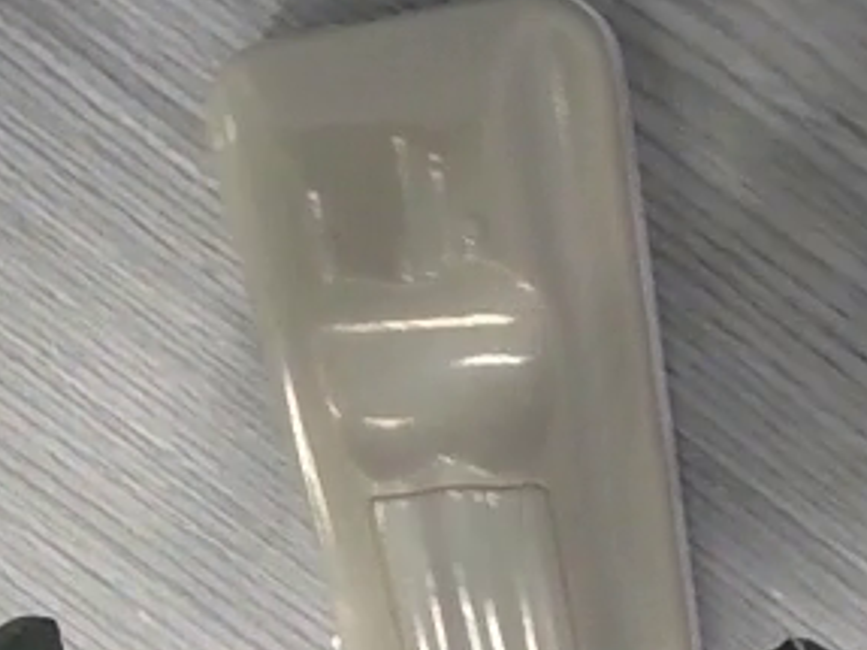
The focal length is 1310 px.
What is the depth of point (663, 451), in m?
0.166
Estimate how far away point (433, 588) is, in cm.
17.2
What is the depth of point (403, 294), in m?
0.156
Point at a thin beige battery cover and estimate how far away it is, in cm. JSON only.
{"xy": [421, 137], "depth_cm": 14.9}
